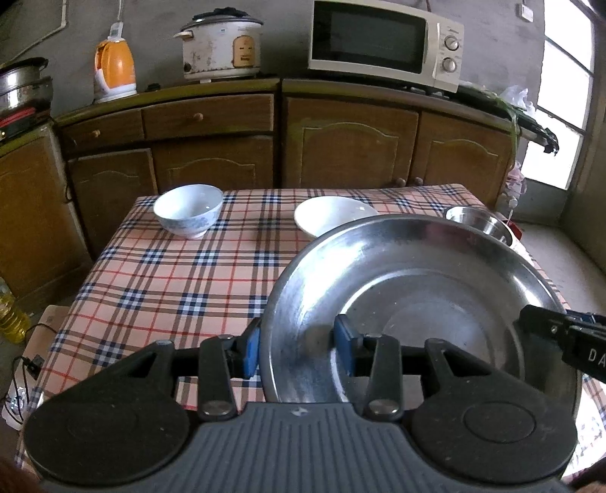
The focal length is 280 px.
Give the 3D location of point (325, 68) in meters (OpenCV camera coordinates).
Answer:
(0.064, -0.527, 0.651)

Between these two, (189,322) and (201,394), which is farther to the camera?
(189,322)

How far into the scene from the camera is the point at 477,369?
7.2 centimetres

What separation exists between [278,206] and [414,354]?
1.713 ft

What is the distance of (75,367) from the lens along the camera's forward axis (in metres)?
0.253

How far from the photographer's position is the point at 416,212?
1.963 feet

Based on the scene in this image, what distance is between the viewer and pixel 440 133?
687mm

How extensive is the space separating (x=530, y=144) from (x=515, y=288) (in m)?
1.879

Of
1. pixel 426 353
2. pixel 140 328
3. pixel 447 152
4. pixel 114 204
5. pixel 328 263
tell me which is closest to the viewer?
pixel 426 353

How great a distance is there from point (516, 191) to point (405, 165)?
0.625m

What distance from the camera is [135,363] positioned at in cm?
7.4

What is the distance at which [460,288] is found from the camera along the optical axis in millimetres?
185

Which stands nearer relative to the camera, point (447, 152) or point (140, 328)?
point (140, 328)

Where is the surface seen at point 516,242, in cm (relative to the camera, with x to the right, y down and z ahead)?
(50.5, -3.9, 52.4)

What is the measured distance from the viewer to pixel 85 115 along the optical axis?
59.5 centimetres

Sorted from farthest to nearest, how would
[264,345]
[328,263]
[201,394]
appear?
1. [328,263]
2. [264,345]
3. [201,394]

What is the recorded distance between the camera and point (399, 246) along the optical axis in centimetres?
20.1

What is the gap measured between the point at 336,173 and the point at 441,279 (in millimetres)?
636

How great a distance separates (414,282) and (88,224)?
110.9 centimetres

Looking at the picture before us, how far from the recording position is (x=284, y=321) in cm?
15.0

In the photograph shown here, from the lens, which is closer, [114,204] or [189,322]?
[189,322]

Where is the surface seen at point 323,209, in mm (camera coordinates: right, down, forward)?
(40, -91, 512)

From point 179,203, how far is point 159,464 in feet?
1.724
